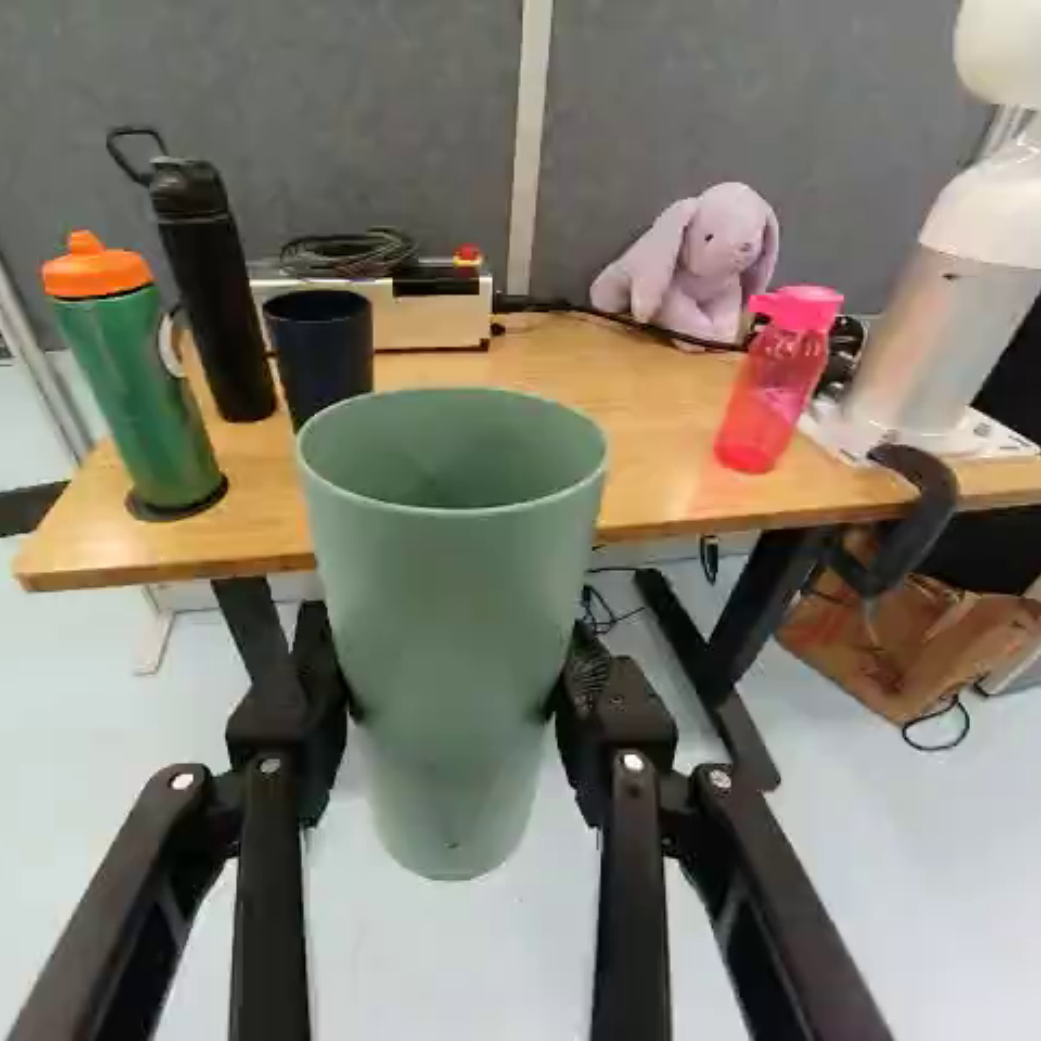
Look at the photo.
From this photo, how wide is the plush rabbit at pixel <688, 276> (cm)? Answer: 20.1 cm
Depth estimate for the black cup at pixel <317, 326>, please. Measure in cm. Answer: 39.0 cm
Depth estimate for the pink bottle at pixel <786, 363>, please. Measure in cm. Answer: 47.2 cm
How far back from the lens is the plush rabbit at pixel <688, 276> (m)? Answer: 0.755 m
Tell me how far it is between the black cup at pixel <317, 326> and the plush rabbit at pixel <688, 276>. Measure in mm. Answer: 618 mm
